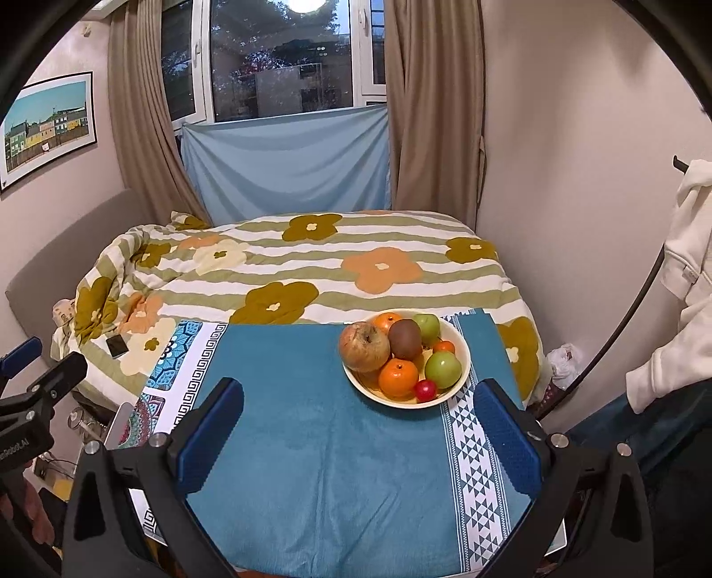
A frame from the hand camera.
**Question:** camera to the flowered striped quilt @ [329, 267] distance pls
**Answer:** 99 cm

**Question:** Does the brown kiwi surpass 3 cm in width?
**Answer:** yes

**Question:** Could you work out the distance between the teal cloth @ [325, 482] and the flowered striped quilt @ [329, 267]?
**Answer:** 79 cm

